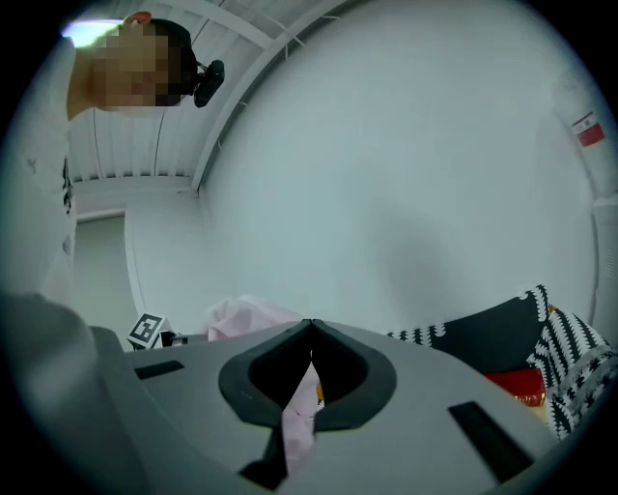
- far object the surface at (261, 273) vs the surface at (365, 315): the surface at (261, 273)
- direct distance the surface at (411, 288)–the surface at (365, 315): 26.5 cm
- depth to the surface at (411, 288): 52.7 cm
